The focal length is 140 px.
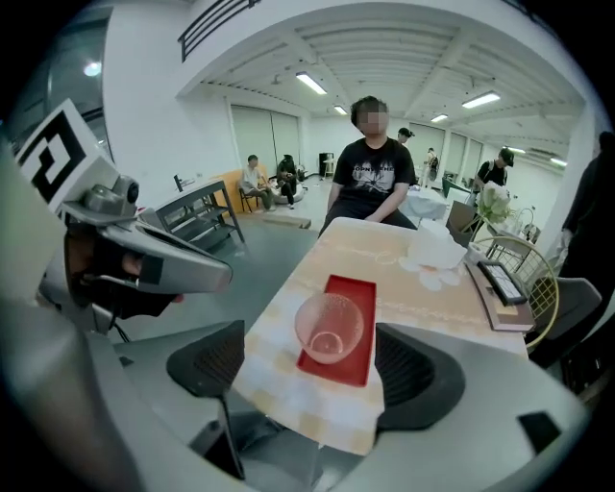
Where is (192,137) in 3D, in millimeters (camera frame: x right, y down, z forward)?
(-1907, -1838, 1665)

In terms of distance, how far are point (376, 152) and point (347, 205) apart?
364 mm

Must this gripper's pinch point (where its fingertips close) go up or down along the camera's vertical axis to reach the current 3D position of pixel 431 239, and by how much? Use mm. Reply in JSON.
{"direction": "up", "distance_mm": 75}

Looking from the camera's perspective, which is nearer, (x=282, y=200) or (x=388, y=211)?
(x=388, y=211)

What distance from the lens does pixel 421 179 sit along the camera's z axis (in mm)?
3088

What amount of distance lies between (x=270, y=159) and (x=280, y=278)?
3.49 meters

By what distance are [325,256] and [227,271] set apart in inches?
11.93

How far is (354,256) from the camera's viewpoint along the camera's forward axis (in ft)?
1.26

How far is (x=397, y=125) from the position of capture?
3.48 meters

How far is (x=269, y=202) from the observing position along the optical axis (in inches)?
110.06

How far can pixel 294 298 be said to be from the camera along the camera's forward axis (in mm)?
287

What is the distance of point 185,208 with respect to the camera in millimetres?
1361

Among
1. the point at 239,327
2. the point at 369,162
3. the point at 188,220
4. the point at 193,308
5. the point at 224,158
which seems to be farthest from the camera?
the point at 224,158

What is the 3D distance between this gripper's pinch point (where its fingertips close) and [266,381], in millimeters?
162

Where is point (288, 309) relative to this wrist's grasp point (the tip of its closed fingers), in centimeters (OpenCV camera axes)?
(-3.0, 6.4, 15.9)

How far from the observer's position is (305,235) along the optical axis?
1.77 meters

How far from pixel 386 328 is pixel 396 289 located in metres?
0.27

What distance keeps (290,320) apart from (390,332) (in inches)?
8.60

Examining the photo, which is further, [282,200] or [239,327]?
[282,200]

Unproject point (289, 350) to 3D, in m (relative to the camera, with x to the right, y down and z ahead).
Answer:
(-0.029, 0.163, 0.205)

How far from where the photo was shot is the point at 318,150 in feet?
14.89

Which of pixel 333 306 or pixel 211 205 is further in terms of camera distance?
pixel 211 205

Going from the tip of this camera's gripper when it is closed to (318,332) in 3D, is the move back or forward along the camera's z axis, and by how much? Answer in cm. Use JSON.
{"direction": "forward", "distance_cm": 10.2}

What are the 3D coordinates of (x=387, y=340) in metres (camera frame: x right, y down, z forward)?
(0.040, 0.046, 0.060)

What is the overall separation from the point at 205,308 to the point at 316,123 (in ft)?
18.87

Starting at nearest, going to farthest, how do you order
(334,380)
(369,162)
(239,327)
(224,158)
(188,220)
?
(239,327)
(334,380)
(369,162)
(188,220)
(224,158)

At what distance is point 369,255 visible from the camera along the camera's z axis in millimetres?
384
